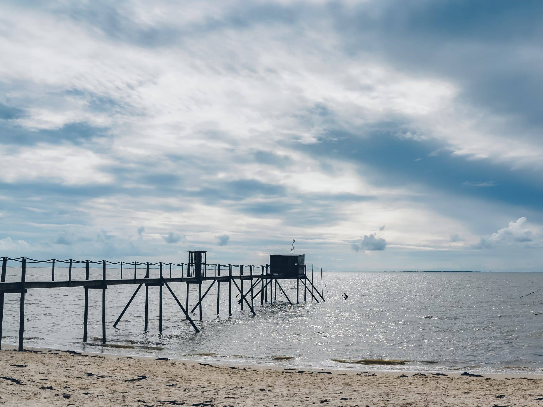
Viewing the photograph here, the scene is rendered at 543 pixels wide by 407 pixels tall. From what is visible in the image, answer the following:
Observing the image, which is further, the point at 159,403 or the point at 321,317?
the point at 321,317

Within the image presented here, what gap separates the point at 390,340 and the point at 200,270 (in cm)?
1519

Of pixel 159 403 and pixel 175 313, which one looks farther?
pixel 175 313

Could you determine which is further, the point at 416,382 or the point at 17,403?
the point at 416,382

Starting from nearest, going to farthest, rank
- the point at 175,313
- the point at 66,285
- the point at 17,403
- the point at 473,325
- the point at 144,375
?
the point at 17,403, the point at 144,375, the point at 66,285, the point at 473,325, the point at 175,313

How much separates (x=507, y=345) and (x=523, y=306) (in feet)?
129

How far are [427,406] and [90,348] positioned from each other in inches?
711

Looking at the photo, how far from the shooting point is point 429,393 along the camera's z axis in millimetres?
14180

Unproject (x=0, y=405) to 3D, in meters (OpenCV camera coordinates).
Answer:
(-6.77, 5.05, 10.66)

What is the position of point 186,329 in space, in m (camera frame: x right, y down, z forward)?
(-6.40, 9.55, 32.17)

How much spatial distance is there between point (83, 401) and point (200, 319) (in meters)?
25.6

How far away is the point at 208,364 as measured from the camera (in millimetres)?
19224

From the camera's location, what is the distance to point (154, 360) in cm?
1899

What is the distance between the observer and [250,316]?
139ft

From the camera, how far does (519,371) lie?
1987 cm

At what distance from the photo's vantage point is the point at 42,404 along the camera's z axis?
433 inches

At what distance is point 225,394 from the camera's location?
43.5ft

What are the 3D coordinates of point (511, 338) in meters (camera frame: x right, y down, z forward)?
(17.43, 9.82, 31.03)

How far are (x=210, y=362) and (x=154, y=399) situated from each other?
7791 millimetres

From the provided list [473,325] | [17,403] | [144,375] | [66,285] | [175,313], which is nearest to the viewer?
[17,403]

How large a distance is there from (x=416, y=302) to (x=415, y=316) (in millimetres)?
26060

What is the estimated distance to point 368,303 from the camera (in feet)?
222

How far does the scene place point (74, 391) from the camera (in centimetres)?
1247
